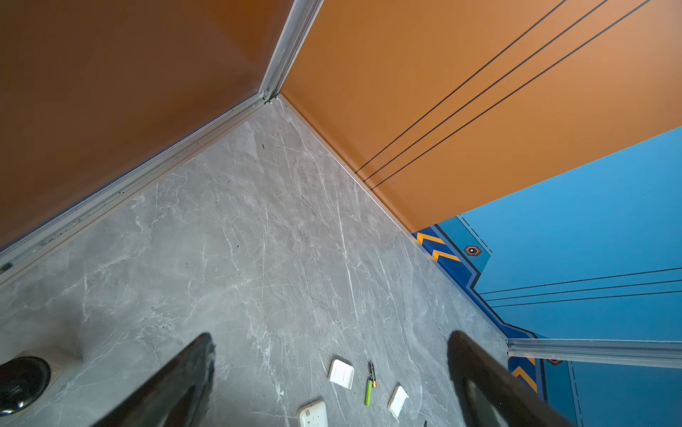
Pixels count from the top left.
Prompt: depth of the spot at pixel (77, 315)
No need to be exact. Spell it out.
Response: thirty-three centimetres

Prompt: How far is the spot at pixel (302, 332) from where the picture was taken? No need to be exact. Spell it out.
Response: forty-eight centimetres

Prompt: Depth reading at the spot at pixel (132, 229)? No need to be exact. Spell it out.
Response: thirty-nine centimetres

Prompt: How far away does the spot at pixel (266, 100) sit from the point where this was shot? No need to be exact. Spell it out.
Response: sixty-five centimetres

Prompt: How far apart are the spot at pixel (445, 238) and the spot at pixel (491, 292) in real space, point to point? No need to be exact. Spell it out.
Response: twenty-six centimetres

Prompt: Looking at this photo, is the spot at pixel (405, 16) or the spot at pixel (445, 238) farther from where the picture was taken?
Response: the spot at pixel (445, 238)

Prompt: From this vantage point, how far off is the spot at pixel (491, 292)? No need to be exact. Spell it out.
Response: eighty-two centimetres

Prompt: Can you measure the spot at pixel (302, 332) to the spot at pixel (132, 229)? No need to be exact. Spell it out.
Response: thirty-five centimetres

